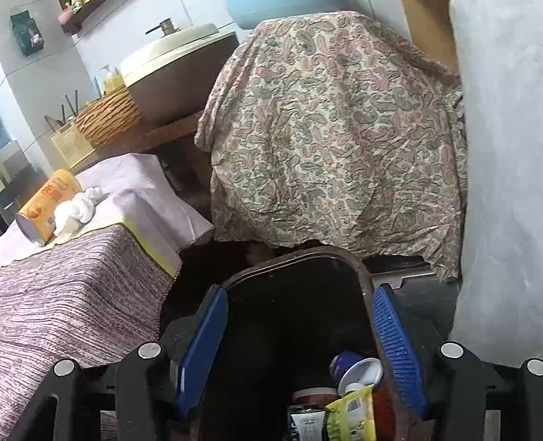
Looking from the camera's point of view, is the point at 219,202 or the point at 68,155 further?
the point at 68,155

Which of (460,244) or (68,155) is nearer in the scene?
(460,244)

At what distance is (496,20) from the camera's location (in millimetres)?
154

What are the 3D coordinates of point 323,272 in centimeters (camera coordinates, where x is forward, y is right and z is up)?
(39.4, 6.6, -6.8)

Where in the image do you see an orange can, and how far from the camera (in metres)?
[49,206], 0.373 metres

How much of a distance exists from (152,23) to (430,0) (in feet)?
3.141

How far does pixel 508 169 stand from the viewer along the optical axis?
7.57 inches

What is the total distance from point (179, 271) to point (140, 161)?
23.7cm

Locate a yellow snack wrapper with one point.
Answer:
(353,440)

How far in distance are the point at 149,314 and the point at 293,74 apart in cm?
45.9

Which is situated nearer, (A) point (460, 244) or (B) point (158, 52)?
(B) point (158, 52)

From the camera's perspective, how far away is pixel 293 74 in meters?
0.521

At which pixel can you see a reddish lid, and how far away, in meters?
[313, 392], 0.458 meters

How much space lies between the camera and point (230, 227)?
786 millimetres

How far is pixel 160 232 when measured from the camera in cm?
36.2

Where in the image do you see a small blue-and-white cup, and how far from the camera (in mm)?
[358,372], 465 mm

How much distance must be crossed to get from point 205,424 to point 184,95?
1.921 feet

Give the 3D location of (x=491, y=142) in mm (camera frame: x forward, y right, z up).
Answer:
(213, 188, 67)

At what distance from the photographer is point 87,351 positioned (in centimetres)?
20.4

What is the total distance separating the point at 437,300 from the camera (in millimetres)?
762

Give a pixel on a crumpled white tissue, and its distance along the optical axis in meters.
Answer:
(80,206), 0.350 meters

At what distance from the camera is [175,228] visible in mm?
381

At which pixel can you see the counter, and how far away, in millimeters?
[49, 304], 234 millimeters
